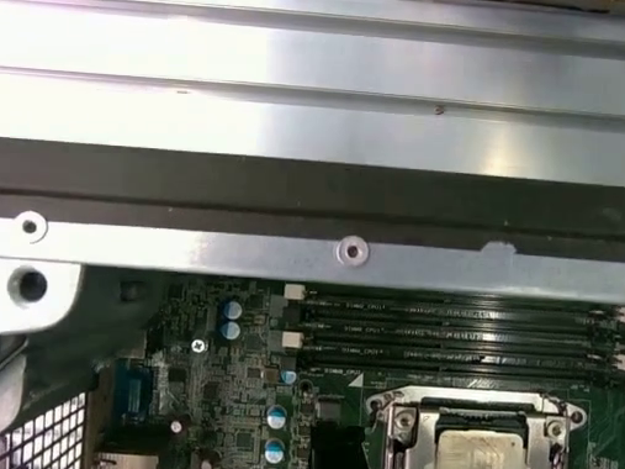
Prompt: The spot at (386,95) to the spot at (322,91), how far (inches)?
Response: 1.3 inches

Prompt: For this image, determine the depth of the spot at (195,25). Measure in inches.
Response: 10.1 inches

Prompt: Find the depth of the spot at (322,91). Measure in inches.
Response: 10.2 inches

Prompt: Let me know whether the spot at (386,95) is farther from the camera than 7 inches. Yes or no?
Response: yes

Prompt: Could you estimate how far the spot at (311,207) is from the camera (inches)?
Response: 3.0 inches

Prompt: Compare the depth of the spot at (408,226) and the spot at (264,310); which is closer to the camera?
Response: the spot at (408,226)

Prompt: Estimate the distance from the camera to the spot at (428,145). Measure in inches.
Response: 10.2 inches

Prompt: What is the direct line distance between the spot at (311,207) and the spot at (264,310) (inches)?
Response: 6.0 inches

